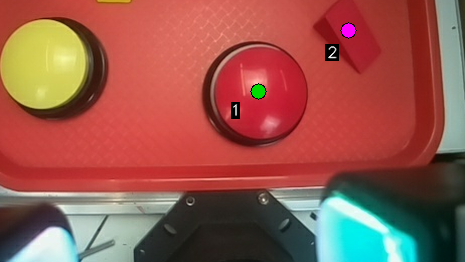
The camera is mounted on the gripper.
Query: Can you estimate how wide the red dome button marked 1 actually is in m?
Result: 0.084 m
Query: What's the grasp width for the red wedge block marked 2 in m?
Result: 0.038 m
